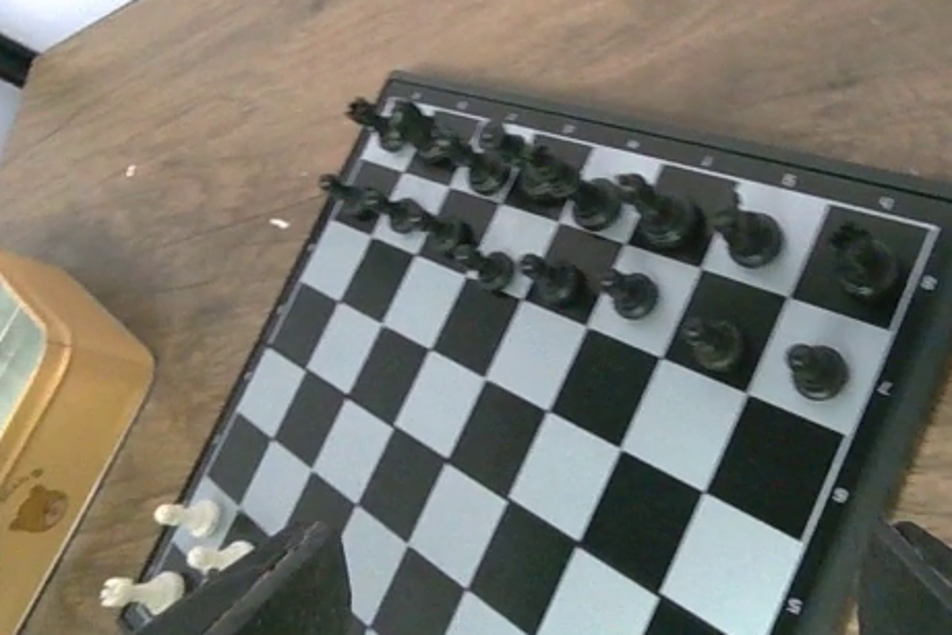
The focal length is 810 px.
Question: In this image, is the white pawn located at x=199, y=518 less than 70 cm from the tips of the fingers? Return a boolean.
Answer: true

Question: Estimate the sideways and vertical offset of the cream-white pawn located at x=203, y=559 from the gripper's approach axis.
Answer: left by 15.3 cm; down by 15.9 cm

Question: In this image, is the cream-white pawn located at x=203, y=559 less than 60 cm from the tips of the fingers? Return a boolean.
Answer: true

